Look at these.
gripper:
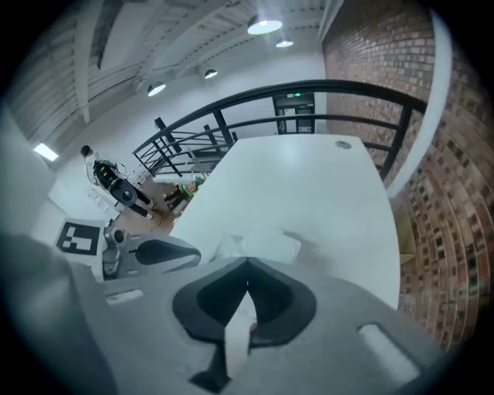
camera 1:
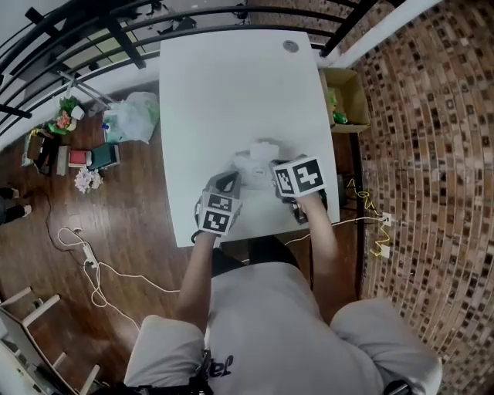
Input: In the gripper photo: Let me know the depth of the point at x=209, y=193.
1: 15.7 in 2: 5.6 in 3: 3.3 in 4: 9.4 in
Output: 1
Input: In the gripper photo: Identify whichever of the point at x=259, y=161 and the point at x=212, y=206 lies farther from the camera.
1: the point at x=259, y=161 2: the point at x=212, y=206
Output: 1
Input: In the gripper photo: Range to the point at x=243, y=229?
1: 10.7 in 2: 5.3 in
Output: 1
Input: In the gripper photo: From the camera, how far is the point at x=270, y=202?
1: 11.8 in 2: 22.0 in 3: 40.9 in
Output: 1
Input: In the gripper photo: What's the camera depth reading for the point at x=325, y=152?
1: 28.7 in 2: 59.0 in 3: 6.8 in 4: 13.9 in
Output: 4
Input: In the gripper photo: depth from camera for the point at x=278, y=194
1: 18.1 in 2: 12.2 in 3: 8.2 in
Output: 2
